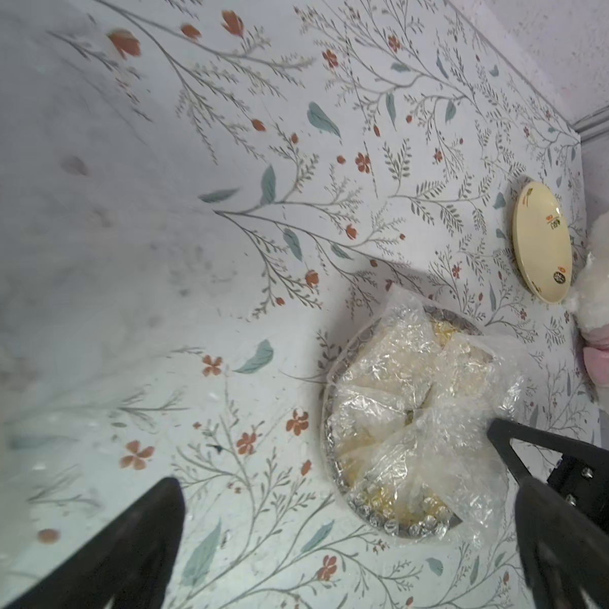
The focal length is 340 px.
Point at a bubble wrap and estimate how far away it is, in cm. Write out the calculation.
Location: (439, 379)
Endpoints: (324, 397), (486, 429)
Size in pixels = sqrt((486 - 324)^2 + (429 - 397)^2) = 165 px
True size ≈ 12.0 cm
Distance = focal length * true size / size in pixels = 340 * 12.0 / 165 = 24.7 cm
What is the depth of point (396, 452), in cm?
23.2
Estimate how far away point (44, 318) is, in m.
0.156
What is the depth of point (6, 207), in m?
0.153
